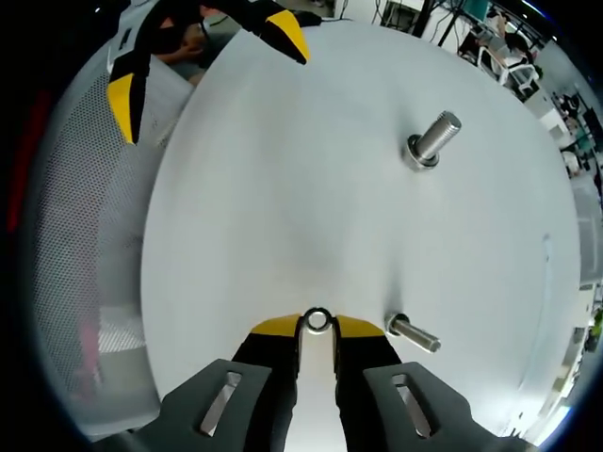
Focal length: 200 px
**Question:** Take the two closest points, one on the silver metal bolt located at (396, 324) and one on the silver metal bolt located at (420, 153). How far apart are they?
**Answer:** Around 12 centimetres.

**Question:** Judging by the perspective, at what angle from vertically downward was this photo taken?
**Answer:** Around 12 deg.

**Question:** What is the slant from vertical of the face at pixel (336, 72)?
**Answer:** Around 90 deg.

